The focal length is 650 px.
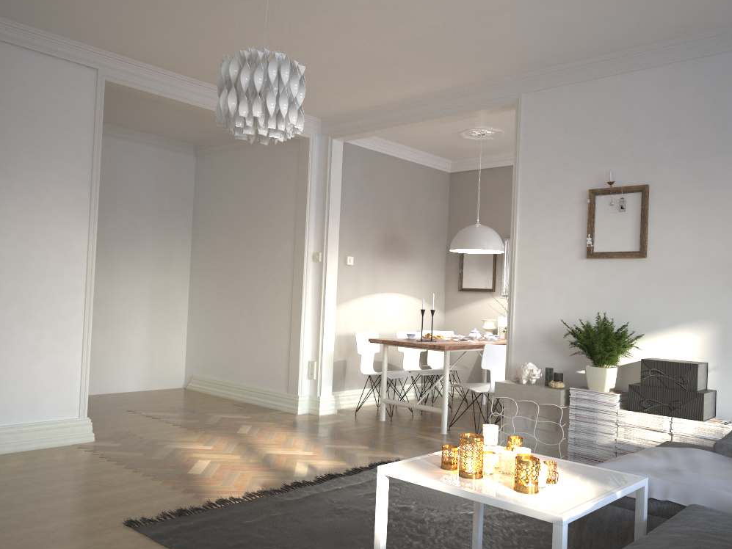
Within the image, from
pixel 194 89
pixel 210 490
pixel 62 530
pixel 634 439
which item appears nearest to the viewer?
pixel 62 530

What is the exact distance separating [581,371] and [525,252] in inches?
36.8

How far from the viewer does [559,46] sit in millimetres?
4226

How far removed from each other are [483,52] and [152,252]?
437cm

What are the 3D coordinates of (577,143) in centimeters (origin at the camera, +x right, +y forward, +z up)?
(146, 452, 90)

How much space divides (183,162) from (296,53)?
10.9 ft

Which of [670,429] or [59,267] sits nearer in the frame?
[670,429]

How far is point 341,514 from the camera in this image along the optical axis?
3.29 m

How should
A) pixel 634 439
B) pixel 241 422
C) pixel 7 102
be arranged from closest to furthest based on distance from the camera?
pixel 634 439 → pixel 7 102 → pixel 241 422

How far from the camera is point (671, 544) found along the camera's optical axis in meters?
1.86

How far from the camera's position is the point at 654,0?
3.55 m

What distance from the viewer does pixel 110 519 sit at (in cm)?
309

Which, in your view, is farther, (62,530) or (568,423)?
(568,423)

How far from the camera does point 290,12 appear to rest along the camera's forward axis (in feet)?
12.7

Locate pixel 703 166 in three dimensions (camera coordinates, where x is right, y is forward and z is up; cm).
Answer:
(204, 396, 65)

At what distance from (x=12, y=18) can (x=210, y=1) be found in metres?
1.39

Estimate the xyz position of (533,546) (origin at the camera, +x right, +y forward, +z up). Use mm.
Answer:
(767, 2966, -1246)

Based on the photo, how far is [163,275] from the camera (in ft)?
23.8

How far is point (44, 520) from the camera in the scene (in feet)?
9.95

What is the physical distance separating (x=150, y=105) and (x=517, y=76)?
3.29 m

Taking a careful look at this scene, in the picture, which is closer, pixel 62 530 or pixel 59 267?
pixel 62 530

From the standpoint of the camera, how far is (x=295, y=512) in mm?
3286

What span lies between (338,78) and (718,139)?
8.71 feet
